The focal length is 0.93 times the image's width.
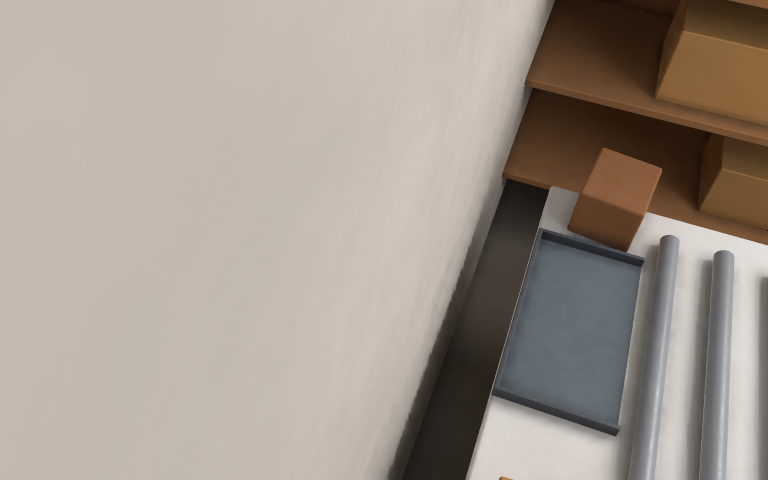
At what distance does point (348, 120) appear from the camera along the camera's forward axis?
0.526 meters

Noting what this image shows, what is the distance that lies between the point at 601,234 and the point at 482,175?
42.6 centimetres

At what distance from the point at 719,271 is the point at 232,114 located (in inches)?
74.55

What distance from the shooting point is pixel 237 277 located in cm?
40.5

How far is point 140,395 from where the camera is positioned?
1.085ft

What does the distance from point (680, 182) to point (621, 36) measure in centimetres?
60.2

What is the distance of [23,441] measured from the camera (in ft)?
0.830

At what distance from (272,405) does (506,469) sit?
117.0 centimetres

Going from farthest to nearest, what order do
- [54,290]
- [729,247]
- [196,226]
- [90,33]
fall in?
[729,247] → [196,226] → [54,290] → [90,33]

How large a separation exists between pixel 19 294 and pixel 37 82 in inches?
2.66

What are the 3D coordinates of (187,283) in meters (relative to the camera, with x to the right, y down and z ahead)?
(-0.094, 0.021, 0.344)

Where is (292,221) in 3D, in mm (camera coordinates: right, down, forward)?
(-60, -12, 470)

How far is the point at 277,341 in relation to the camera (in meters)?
0.517

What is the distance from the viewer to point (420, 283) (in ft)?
4.093

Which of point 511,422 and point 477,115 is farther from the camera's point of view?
point 511,422

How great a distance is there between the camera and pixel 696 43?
218.6 centimetres

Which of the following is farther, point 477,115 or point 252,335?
point 477,115

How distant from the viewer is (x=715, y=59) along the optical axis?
2.201 m

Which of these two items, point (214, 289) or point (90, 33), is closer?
point (90, 33)

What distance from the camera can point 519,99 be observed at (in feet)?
7.948

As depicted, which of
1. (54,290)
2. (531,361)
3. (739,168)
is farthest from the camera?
(739,168)

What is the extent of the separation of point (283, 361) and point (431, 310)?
1.062 metres

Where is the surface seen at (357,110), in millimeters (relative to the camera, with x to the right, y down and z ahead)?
(-20, -98, 542)
